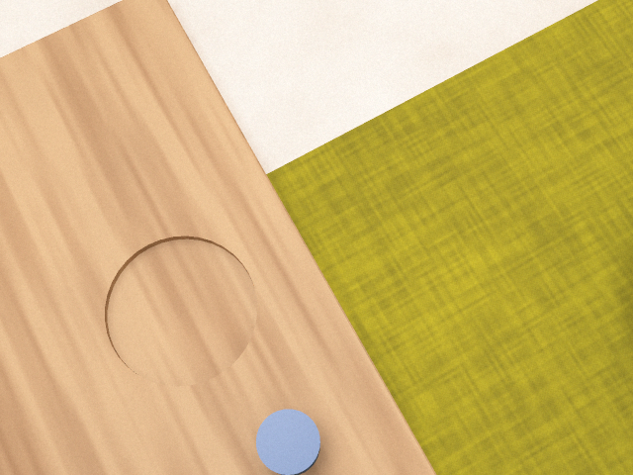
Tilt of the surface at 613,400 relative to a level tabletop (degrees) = 0
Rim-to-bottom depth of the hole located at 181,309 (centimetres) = 0.3
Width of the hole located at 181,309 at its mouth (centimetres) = 4.4
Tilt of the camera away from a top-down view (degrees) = 16
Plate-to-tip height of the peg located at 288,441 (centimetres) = 1.8
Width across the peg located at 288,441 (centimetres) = 1.6
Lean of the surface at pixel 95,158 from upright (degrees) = 90
